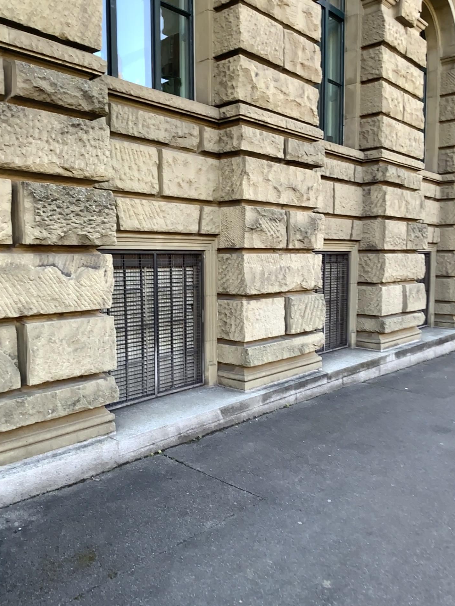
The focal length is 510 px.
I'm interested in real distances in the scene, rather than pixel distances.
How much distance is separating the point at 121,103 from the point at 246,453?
10.8 feet

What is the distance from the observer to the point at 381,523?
3.31m

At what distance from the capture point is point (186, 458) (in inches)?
168

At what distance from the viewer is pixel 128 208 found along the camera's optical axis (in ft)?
15.1

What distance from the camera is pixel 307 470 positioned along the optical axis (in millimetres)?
4115

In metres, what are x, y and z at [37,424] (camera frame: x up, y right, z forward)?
(-0.89, -1.38, 3.72)

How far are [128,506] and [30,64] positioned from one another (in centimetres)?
314

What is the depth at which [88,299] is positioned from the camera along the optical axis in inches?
156

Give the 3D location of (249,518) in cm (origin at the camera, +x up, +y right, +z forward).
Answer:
(-141, 14, 336)

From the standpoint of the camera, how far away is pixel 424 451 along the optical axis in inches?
177

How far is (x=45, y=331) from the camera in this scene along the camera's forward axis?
373cm

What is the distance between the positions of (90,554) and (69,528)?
1.11 feet

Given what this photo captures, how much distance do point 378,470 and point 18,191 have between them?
3472 mm

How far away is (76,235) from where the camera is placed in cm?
380

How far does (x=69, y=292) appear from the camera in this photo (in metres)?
3.84

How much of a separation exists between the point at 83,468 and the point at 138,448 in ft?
1.63

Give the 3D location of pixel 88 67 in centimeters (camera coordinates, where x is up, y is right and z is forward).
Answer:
(179, -106, 384)

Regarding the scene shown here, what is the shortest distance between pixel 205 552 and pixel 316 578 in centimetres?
64

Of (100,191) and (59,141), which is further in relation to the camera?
(100,191)
